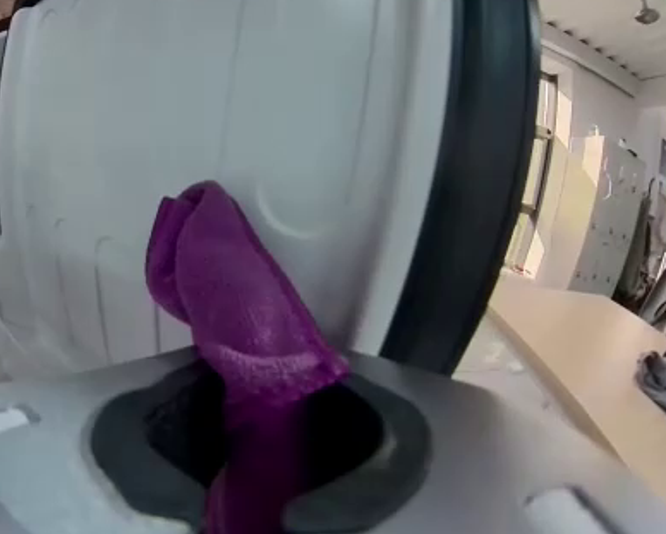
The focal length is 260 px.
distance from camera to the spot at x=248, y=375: 7.7 centimeters.
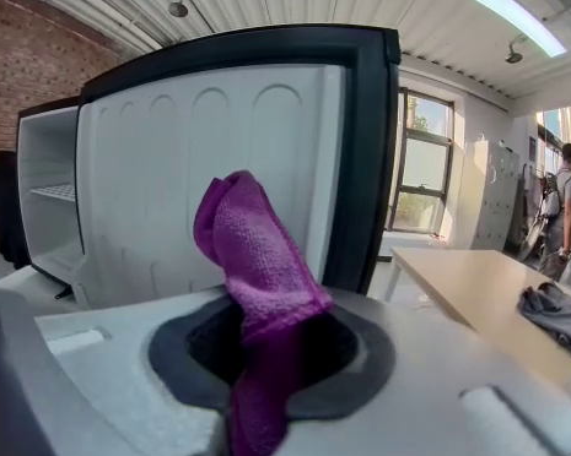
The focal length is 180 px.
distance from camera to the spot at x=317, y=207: 13.0 centimeters.
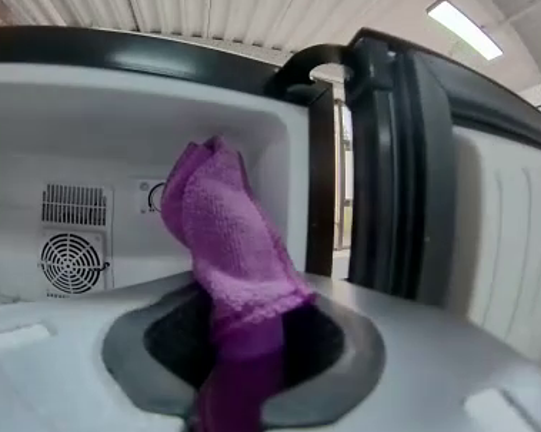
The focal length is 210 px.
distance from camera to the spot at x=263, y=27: 163.4 centimeters.
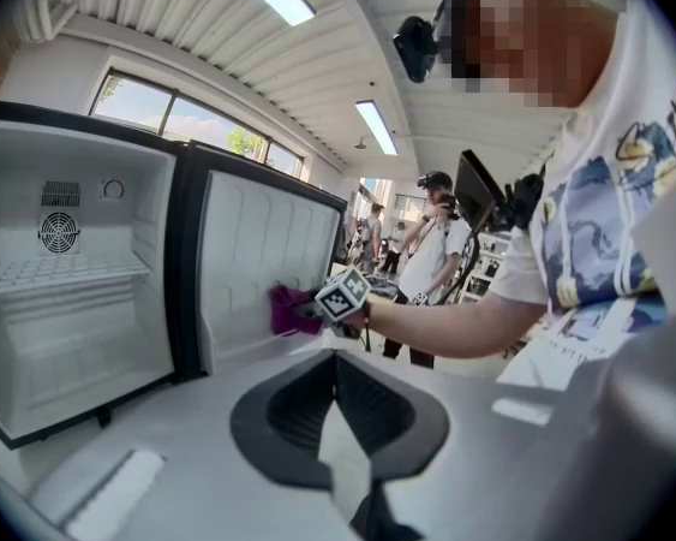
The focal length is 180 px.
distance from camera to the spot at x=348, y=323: 37.3 centimeters.
